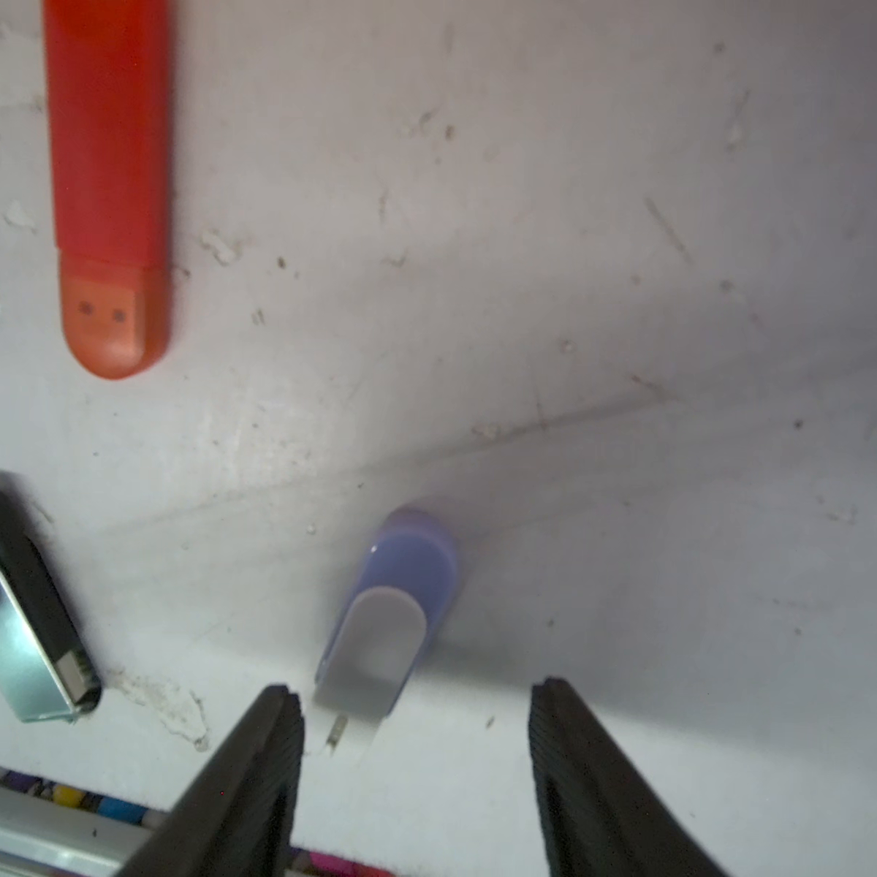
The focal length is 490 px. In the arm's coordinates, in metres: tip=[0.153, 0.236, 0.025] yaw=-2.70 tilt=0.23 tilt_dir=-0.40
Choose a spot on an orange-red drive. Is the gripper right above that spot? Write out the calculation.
Orange-red drive: pixel (105, 38)
Going straight down, the gripper lands at: (425, 655)
Error right in the image ≈ -0.048 m
Error up in the image ≈ 0.108 m
Image right, in the arm's axes = (cos(yaw), sin(yaw)) = (cos(-2.70), sin(-2.70)) = (-0.904, -0.427)
Image up, in the arm's axes = (-sin(yaw), cos(yaw)) = (0.427, -0.904)
Move = error right × image right + error up × image up = -0.048 × (-0.904, -0.427) + 0.108 × (0.427, -0.904) = (0.090, -0.077) m
Goal = tip + move = (0.153, 0.236) + (0.090, -0.077) = (0.243, 0.159) m
Distance to move = √(0.090² + (-0.077)²) = 0.118 m
Lined up (within 0.02 m)? 0.118 ≥ 0.02, so no
